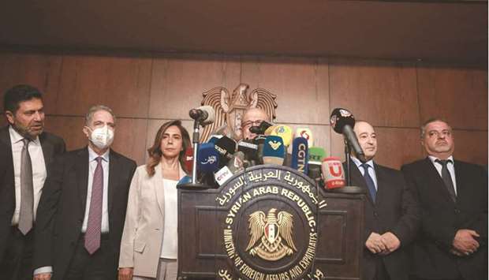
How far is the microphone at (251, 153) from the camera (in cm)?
212.1
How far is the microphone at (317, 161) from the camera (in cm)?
218.6
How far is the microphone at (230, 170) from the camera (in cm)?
202.3
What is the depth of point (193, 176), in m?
1.922
